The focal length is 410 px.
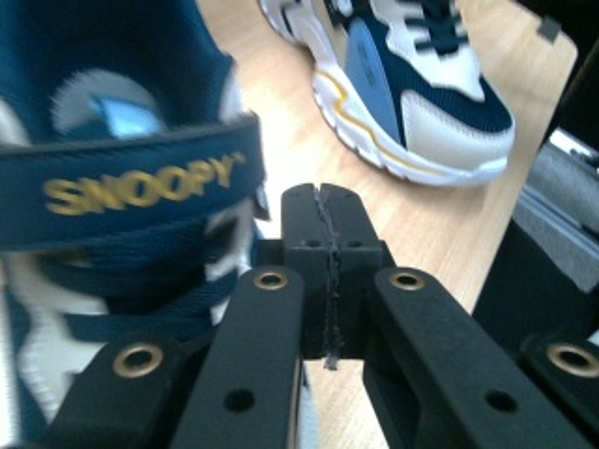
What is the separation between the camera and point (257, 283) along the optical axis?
0.08 m

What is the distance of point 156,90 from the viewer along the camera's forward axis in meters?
0.14

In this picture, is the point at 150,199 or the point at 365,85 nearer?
the point at 150,199

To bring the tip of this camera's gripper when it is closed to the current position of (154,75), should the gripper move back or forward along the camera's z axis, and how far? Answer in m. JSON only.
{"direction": "forward", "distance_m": 0.026}

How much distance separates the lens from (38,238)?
0.08 m

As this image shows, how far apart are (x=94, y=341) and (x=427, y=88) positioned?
195 millimetres

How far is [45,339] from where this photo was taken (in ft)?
0.30

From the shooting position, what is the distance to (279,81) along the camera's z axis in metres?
0.26

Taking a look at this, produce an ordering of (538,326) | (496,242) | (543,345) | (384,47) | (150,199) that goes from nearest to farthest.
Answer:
1. (543,345)
2. (150,199)
3. (384,47)
4. (496,242)
5. (538,326)

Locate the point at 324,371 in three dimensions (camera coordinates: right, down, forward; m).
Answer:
(0.010, 0.061, 0.170)

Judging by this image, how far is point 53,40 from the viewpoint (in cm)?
12.3

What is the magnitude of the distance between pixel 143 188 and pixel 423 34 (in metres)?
0.19

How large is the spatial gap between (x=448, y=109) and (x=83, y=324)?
19.4 cm

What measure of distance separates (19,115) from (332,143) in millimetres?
179

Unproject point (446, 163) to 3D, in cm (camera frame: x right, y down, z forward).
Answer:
(7.8, -3.2, 21.8)

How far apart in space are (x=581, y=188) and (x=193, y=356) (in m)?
1.76

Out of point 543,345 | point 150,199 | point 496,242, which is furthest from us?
point 496,242

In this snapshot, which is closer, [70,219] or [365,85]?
[70,219]

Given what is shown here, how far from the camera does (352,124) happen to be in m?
0.23

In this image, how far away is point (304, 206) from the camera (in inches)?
4.07

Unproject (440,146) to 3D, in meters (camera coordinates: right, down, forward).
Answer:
(0.074, -0.041, 0.214)

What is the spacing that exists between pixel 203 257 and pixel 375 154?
0.505ft

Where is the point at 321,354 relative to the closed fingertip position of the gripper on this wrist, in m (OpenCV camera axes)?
(-0.003, 0.021, -0.026)

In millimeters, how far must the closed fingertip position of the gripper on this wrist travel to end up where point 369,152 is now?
135

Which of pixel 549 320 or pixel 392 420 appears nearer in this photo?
pixel 392 420

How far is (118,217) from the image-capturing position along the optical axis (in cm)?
8.2

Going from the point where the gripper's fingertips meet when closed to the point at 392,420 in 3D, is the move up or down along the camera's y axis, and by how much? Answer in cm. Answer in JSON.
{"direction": "down", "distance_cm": 2.8}
